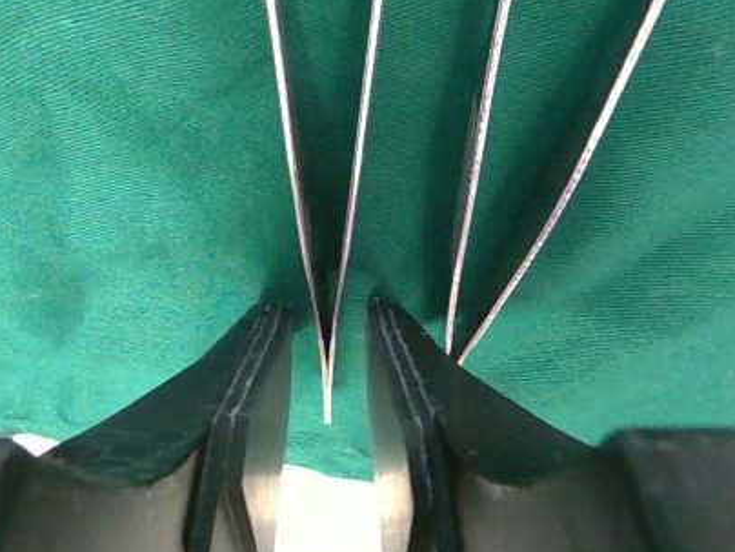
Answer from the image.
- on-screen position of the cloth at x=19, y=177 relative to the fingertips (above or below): above
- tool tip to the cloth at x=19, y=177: 63 millimeters
